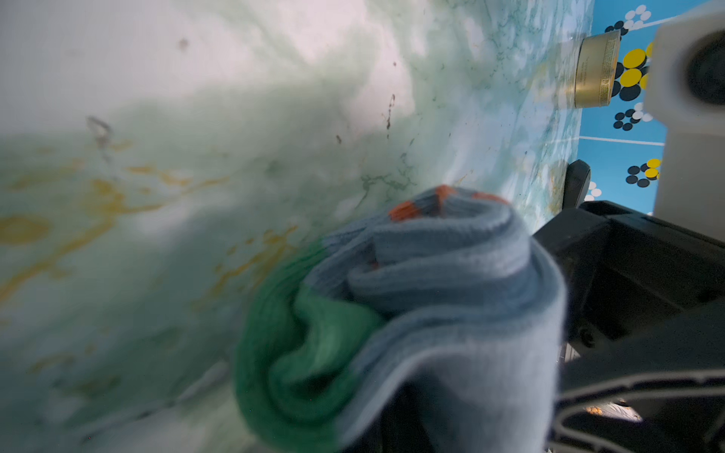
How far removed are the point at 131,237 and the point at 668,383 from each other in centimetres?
12.8

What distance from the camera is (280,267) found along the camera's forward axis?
69 millimetres

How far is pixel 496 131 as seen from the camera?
0.171 metres

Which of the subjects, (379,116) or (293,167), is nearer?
(293,167)

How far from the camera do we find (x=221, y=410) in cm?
6.3

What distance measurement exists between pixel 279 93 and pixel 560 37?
33.7 cm

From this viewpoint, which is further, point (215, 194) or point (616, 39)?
point (616, 39)

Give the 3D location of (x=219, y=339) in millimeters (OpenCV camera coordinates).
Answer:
(-38, 29, 60)

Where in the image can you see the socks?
[431,298]

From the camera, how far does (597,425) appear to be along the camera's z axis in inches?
2.99

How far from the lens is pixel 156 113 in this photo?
47mm

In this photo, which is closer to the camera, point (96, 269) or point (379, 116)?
point (96, 269)

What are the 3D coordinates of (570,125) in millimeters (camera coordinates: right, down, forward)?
(300, -122, 393)

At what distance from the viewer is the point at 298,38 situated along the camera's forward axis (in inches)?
2.55

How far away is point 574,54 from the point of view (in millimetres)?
343

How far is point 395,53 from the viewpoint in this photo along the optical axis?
0.091m

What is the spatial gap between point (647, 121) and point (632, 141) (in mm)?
37
